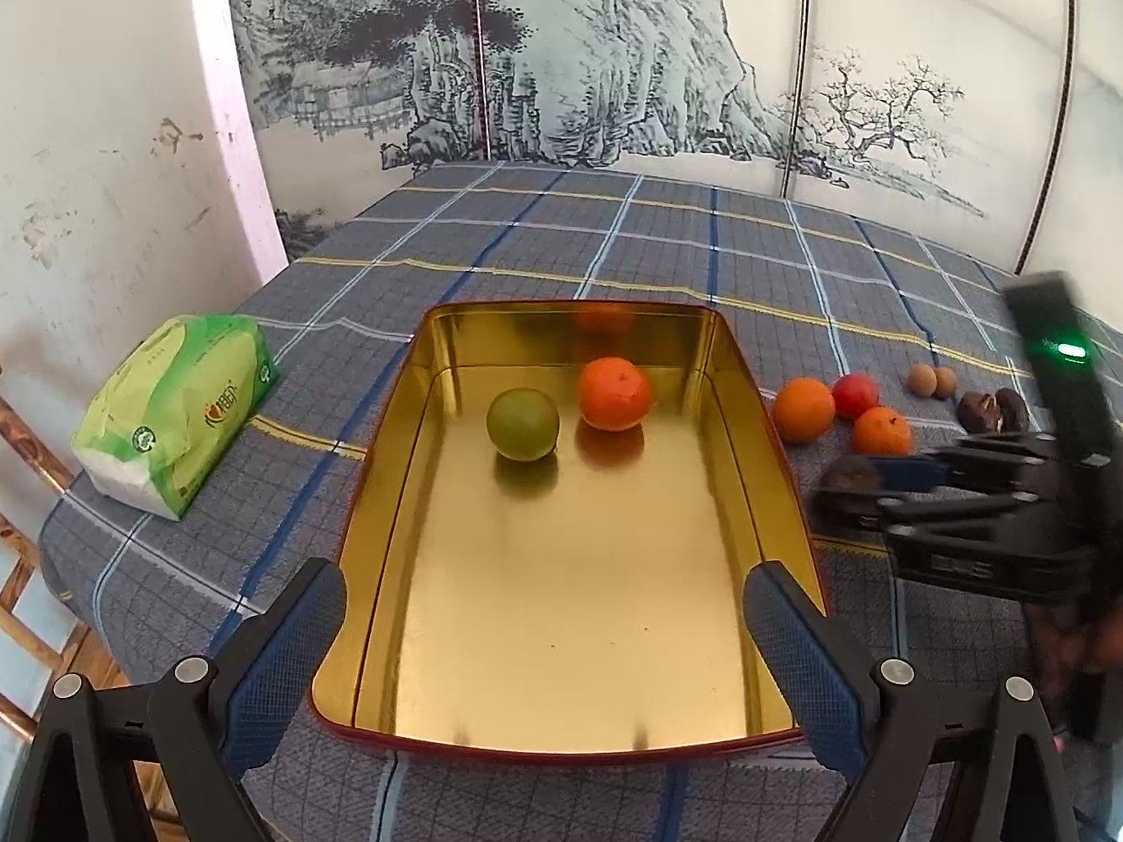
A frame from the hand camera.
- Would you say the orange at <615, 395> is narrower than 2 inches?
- yep
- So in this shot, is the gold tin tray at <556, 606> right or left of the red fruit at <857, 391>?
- left
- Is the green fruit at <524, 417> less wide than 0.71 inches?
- nope
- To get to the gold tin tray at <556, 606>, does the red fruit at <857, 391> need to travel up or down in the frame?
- down
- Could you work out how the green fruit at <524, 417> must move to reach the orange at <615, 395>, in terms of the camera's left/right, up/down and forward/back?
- right by 1.8 inches, up by 0.5 inches, forward by 0.4 inches
